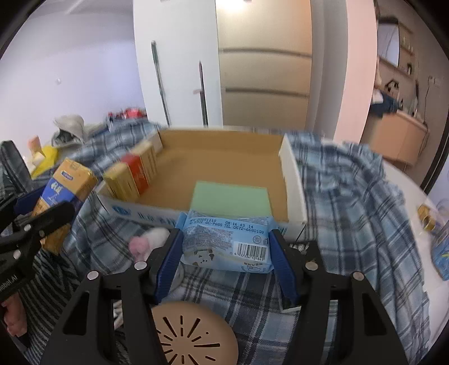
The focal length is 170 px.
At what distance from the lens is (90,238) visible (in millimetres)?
161

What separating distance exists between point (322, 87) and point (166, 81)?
1385mm

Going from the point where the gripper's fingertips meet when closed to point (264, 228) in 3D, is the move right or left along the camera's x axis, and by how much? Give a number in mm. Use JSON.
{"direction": "right", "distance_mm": 27}

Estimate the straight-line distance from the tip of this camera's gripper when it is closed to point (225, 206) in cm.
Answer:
6.8

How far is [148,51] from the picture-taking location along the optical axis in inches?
43.65

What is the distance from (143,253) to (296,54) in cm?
102.4

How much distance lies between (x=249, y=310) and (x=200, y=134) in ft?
0.888

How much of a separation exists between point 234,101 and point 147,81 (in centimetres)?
105.7

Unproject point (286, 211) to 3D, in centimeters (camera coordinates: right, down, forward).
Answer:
(7.6, 2.9, 19.7)

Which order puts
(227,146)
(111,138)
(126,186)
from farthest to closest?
(111,138) > (227,146) > (126,186)

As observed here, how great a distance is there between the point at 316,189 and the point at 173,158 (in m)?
0.237

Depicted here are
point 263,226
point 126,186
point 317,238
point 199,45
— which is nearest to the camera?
point 263,226

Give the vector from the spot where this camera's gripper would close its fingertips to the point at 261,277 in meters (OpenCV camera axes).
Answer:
(0.034, 0.047, 0.012)

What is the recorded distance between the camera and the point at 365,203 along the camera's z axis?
18.0cm

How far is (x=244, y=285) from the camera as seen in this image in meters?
0.136

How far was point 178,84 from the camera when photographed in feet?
4.412

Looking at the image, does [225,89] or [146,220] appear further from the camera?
[225,89]

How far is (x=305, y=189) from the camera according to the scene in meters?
0.228

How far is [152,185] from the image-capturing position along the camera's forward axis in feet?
0.786

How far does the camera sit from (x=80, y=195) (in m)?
0.109

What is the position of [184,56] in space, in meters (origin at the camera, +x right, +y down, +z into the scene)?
(-0.334, -1.131, 1.144)

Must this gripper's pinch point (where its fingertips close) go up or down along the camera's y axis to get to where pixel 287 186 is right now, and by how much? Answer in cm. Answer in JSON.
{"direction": "up", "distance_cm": 3.8}

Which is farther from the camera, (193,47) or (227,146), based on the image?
(193,47)

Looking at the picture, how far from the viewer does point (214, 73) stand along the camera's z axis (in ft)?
4.026

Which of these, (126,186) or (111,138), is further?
(111,138)

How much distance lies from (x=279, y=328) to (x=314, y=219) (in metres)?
0.132

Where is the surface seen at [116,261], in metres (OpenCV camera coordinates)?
(-0.117, 0.081, 0.150)
